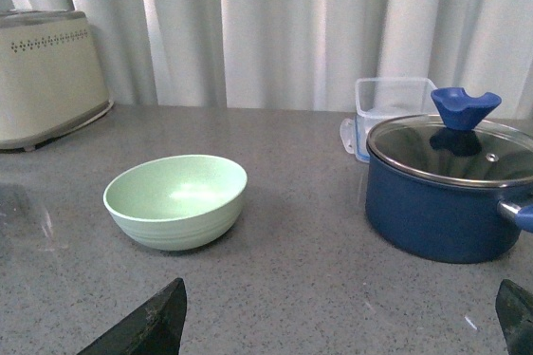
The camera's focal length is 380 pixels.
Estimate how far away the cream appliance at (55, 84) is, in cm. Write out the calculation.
Actual size ≈ 20.9 cm
Edge pixels: (55, 11), (55, 136)
Apparent size = 136 − 11 = 125 px
Depth = focal length × actual size ÷ apparent size = 380 × 20.9 ÷ 125 = 63.5 cm
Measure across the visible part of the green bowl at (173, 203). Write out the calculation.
Actual size ≈ 12.4 cm
Edge pixels: (104, 202), (242, 202)
Apparent size = 242 − 104 = 138 px
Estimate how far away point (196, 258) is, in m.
0.357
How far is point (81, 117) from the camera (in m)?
0.685
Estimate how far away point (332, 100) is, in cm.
74.7
